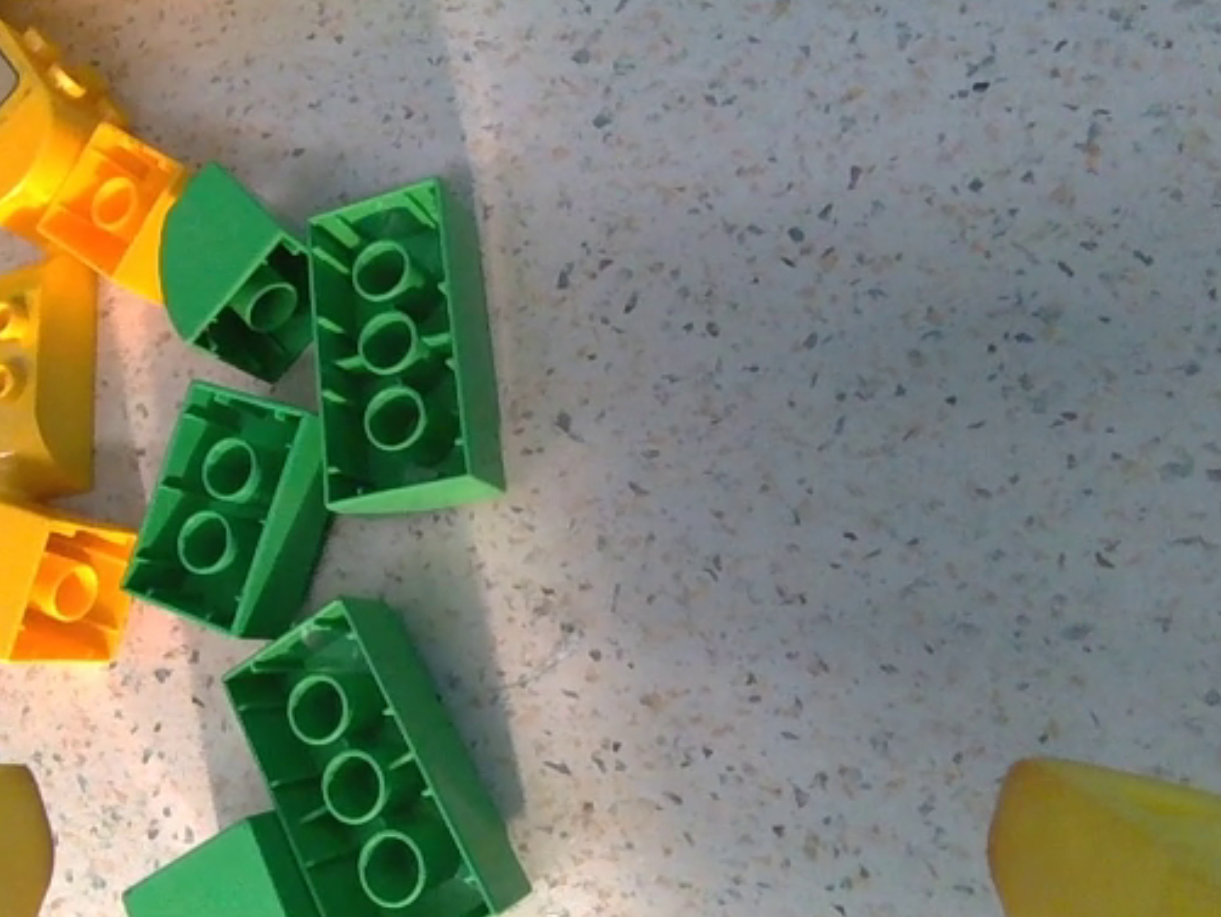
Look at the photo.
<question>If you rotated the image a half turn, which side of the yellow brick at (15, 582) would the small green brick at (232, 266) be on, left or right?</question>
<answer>left</answer>
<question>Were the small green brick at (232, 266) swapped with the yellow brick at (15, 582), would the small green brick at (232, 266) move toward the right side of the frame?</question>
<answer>no</answer>
